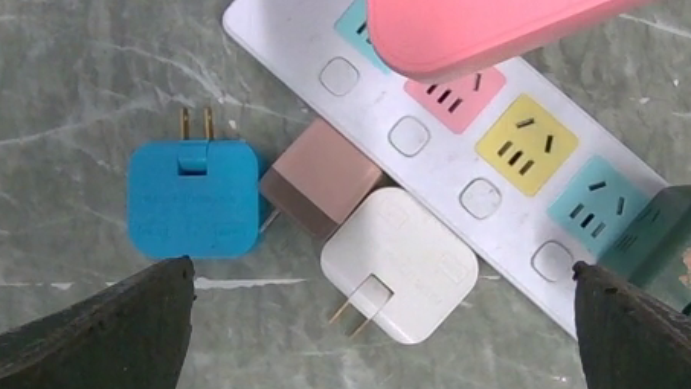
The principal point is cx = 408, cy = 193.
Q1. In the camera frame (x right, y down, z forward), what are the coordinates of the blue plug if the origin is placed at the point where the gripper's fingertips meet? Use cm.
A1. (-9.4, -1.2, 16.4)

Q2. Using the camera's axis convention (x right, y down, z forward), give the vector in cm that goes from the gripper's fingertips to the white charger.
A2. (0.2, 1.6, 15.8)

